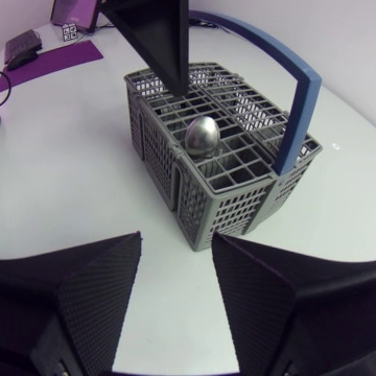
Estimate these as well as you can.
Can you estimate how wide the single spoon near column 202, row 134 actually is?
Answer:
28 mm
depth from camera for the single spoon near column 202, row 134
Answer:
187 mm
